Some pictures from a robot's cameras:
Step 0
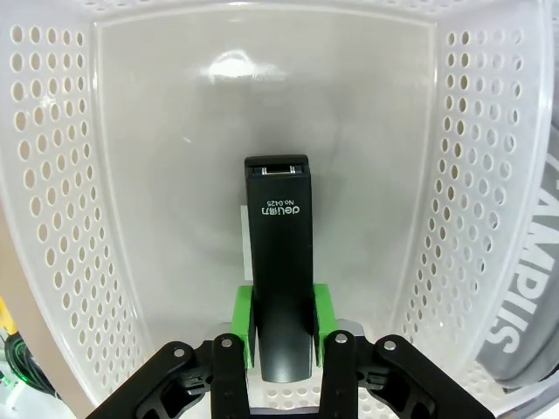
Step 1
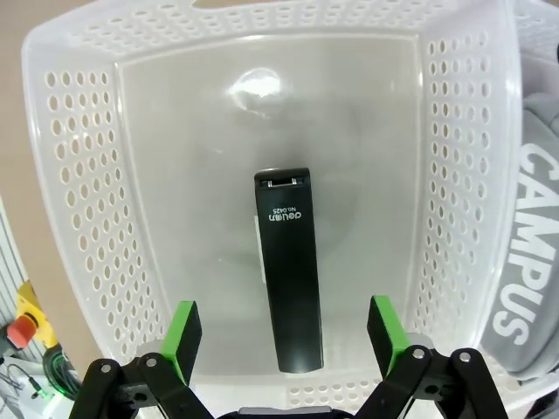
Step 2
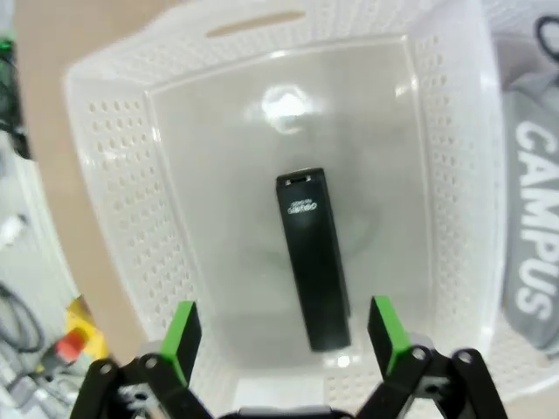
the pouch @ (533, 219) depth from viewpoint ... 176 mm
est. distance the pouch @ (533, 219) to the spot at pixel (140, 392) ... 250 mm
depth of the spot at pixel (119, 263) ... 166 mm
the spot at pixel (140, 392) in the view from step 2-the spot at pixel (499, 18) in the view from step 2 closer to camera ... the spot at pixel (140, 392) in the view from step 2
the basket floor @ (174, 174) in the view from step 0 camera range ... 164 mm
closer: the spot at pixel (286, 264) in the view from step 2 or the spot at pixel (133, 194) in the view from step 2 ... the spot at pixel (133, 194) in the view from step 2
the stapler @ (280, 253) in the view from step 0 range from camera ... 131 mm
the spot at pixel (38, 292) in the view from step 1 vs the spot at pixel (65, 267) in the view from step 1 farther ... the spot at pixel (38, 292) in the view from step 1
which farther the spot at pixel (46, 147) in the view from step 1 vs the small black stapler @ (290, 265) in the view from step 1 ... the small black stapler @ (290, 265) in the view from step 1
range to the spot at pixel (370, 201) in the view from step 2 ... 215 mm
